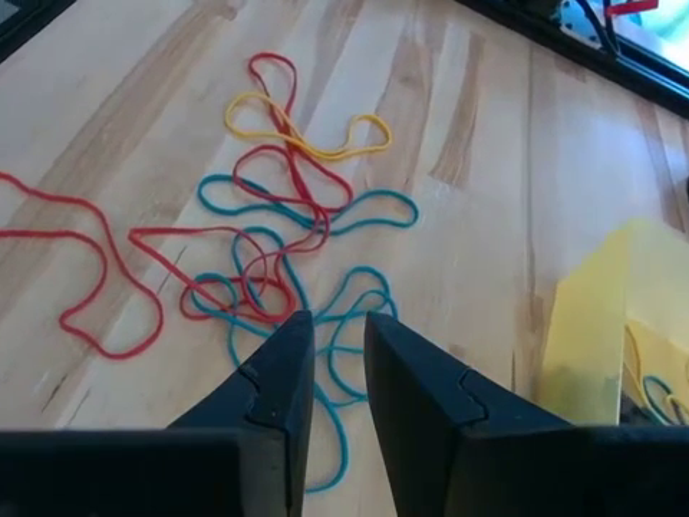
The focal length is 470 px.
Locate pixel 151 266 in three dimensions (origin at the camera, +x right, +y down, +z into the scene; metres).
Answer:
(-0.102, 0.004, 0.240)

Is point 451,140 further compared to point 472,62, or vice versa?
point 472,62

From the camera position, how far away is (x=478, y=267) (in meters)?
0.330

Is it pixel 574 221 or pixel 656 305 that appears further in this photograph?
pixel 574 221

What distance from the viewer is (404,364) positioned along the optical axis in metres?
0.081

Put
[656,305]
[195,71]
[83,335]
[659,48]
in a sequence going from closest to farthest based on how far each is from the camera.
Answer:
[83,335], [195,71], [656,305], [659,48]

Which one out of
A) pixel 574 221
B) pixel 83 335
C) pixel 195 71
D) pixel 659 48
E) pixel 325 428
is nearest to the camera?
pixel 83 335

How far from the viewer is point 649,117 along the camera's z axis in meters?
0.543

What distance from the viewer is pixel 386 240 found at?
31.1 centimetres

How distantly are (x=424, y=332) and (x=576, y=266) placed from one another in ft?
0.512

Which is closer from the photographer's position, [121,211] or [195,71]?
[121,211]

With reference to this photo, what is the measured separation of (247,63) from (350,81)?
86mm

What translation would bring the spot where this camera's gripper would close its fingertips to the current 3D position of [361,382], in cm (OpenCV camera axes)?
(0.8, 4.9, 14.4)

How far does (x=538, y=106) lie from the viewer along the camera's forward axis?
1.537 feet

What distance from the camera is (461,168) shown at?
0.378 metres

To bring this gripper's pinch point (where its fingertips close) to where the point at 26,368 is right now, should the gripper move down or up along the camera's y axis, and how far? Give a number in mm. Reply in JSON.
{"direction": "down", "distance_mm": 31}

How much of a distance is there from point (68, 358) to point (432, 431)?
0.635ft

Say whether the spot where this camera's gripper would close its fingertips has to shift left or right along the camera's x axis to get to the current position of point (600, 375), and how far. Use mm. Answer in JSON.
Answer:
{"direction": "right", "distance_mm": 128}

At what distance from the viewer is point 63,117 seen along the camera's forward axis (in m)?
0.264

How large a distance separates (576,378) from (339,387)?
130mm

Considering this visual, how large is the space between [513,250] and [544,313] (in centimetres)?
5.0

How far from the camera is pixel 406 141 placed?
1.212 feet

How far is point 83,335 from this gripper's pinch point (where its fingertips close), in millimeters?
161

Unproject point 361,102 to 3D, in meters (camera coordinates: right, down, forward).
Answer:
(0.012, -0.124, 0.373)

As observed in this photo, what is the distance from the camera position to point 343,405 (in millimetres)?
243

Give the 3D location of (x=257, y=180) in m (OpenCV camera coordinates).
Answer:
(-0.056, -0.050, 0.295)

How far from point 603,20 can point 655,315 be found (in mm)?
362
